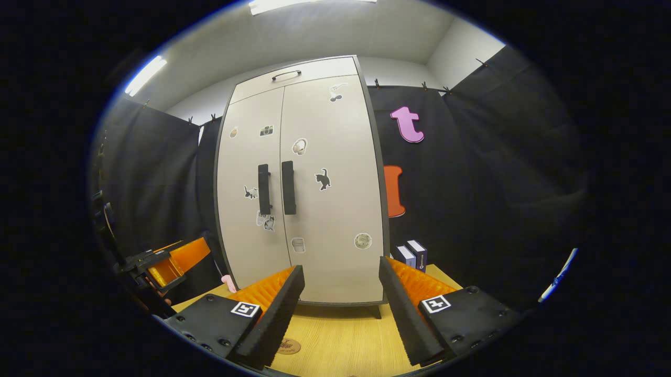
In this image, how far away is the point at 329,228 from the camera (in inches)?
15.14

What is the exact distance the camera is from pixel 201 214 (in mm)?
888

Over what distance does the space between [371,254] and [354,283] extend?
0.107 meters

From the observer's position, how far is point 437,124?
792 millimetres

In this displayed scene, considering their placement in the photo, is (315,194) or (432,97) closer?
(315,194)

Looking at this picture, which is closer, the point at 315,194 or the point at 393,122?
the point at 315,194

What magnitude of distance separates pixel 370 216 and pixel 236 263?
1.468 feet

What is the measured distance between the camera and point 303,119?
410 millimetres

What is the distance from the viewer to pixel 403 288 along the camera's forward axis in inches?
3.47

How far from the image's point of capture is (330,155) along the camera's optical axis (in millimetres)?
394

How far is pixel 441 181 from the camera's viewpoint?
2.595ft

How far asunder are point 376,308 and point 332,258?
1.267 ft

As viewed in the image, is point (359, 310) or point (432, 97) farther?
point (432, 97)

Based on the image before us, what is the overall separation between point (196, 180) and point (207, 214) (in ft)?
0.963

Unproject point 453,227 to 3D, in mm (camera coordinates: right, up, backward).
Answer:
(668, -226, -778)

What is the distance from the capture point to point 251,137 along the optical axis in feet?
1.415

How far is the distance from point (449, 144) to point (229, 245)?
1.169 meters

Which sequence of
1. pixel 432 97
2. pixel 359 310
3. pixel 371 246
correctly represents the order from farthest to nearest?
pixel 432 97 > pixel 359 310 > pixel 371 246

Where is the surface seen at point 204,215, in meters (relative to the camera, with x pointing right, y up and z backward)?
(-0.913, -0.182, -0.889)

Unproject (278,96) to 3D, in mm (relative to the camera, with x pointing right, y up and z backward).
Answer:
(-189, 352, -434)

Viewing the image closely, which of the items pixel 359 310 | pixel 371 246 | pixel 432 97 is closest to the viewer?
pixel 371 246

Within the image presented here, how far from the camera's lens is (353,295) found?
0.377 meters

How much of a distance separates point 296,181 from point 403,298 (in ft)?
1.180
